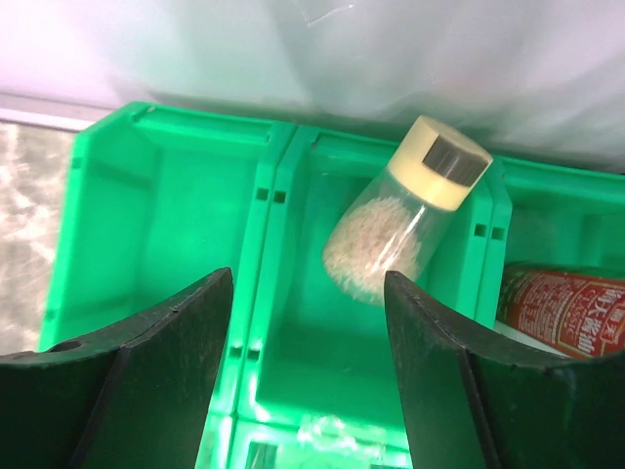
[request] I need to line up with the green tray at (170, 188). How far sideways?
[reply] Left by 11 cm.
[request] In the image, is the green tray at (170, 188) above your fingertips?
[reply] Yes.
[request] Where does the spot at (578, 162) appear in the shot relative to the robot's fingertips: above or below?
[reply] Above.
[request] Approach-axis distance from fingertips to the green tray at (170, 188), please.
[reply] Roughly 13 cm.
